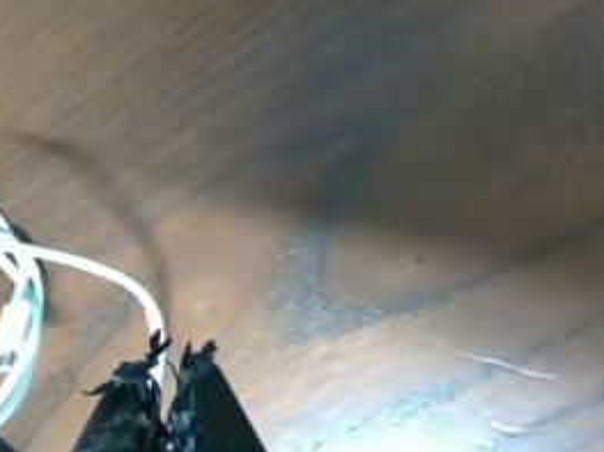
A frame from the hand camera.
In camera coordinates, the spot at pixel (258,131) has a depth of 23cm.
In camera coordinates, the spot at pixel (563,30) has a depth of 21cm.
The distance between the lens and the spot at pixel (331,189) is 22cm.
